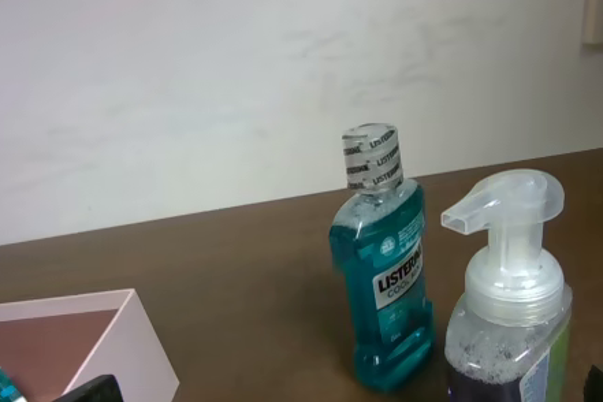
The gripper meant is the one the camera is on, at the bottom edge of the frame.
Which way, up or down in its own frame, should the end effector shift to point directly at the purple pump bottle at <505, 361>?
To aim directly at the purple pump bottle at <505, 361>, the end effector must shift, in its own frame, down.

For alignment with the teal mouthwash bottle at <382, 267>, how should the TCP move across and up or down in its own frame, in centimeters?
In the gripper's frame, pointing the fingers straight at the teal mouthwash bottle at <382, 267> calls for a shift of 2.6 cm to the right and 5.4 cm down.

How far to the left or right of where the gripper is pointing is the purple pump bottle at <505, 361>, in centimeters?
Estimate: 7.1 cm to the right.

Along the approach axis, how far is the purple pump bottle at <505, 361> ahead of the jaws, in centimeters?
Close to 7.8 cm.

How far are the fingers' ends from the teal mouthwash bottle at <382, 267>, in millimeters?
The fingertips are 169 mm from the teal mouthwash bottle at <382, 267>.

